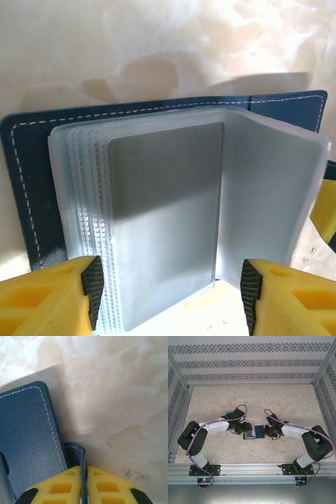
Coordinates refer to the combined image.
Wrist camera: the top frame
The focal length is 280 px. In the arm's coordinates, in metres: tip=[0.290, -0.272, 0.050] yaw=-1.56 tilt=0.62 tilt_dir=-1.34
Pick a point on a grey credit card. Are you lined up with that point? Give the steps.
Grey credit card: pixel (164, 210)
Spot straight below the gripper: (141, 241)
Offset right in the image ≈ 0.011 m
Offset up in the image ≈ 0.011 m
Image right, in the arm's axes = (cos(yaw), sin(yaw)) = (cos(-1.56), sin(-1.56)) = (0.011, -1.000)
Image up, in the arm's axes = (-sin(yaw), cos(yaw)) = (1.000, 0.011)
Move = offset right × image right + offset up × image up = 0.011 × (0.011, -1.000) + 0.011 × (1.000, 0.011) = (0.011, -0.011) m
Target = tip + move = (0.290, -0.272) + (0.011, -0.011) = (0.301, -0.283) m
Length of the move = √(0.011² + (-0.011)²) = 0.016 m
Lined up (within 0.02 m)? 0.016 < 0.02, so yes
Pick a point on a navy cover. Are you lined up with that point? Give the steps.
Navy cover: pixel (28, 182)
Spot straight below the gripper: (141, 241)
Offset right in the image ≈ -0.035 m
Offset up in the image ≈ 0.028 m
Image right, in the arm's axes = (cos(yaw), sin(yaw)) = (cos(-1.56), sin(-1.56)) = (0.011, -1.000)
Image up, in the arm's axes = (-sin(yaw), cos(yaw)) = (1.000, 0.011)
Move = offset right × image right + offset up × image up = -0.035 × (0.011, -1.000) + 0.028 × (1.000, 0.011) = (0.028, 0.035) m
Target = tip + move = (0.290, -0.272) + (0.028, 0.035) = (0.318, -0.237) m
Length of the move = √(0.028² + 0.035²) = 0.045 m
Lined up (within 0.02 m)? 0.045 ≥ 0.02, so no
